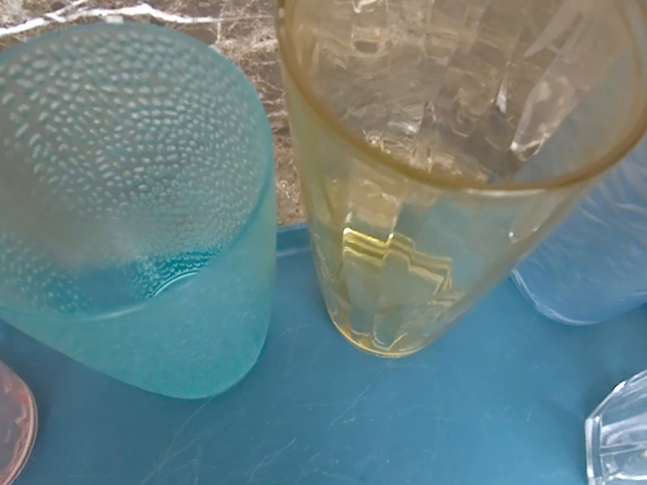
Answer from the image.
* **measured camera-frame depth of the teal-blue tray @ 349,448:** 202 mm.
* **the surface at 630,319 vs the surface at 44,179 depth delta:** 77 mm.
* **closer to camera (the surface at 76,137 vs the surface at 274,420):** The surface at 76,137.
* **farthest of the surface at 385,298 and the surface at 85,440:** The surface at 85,440.
